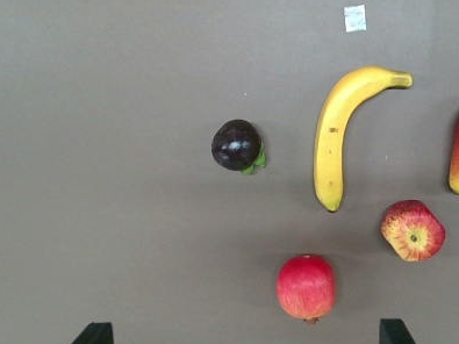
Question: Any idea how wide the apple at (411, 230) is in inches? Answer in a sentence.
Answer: In reality, the apple at (411, 230) is 2.4 inches wide.

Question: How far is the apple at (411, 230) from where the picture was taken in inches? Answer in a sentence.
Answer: Relative to the camera, the apple at (411, 230) sits at a depth of 20.5 inches.

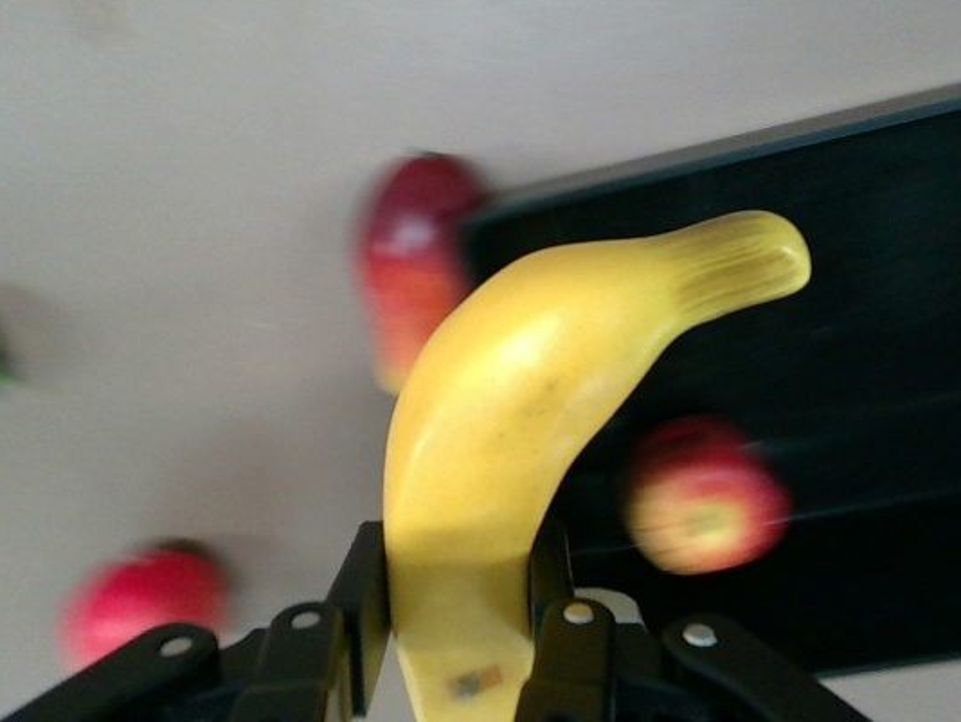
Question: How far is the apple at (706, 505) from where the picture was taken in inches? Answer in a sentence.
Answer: Relative to the camera, the apple at (706, 505) sits at a depth of 12.9 inches.

